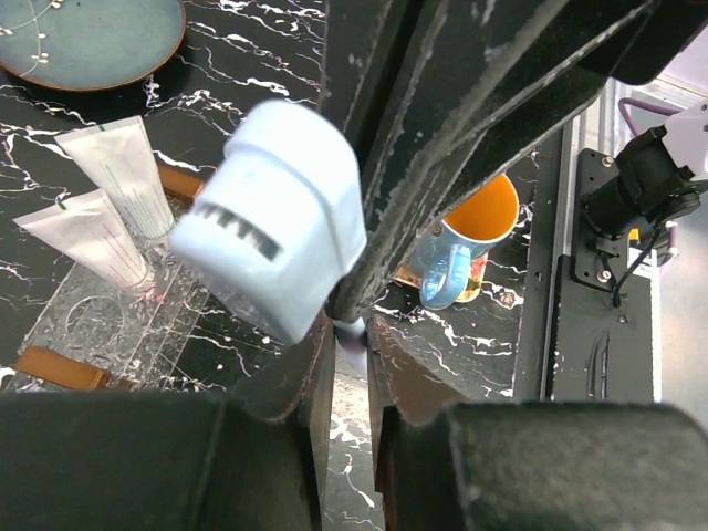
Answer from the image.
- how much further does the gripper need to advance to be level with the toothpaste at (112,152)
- 15.1 cm.
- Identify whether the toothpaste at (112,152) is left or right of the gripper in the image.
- Left.
